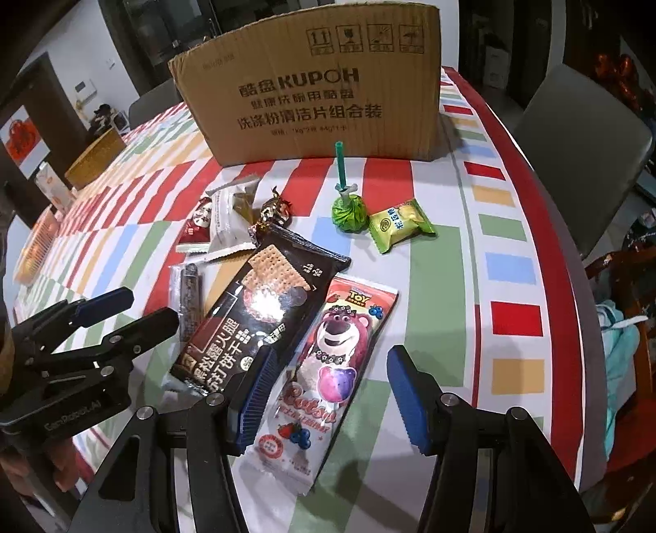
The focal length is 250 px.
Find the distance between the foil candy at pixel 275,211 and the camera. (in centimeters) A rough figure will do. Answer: 18 centimeters
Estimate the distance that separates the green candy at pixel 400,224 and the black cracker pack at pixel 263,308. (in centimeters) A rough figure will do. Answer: 10 centimeters
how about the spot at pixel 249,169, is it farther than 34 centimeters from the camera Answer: no
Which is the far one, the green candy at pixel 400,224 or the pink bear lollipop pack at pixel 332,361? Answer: the green candy
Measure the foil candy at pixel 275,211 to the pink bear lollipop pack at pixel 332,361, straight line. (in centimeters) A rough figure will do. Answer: 11 centimeters
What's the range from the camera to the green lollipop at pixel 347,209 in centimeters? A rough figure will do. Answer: 16 centimeters
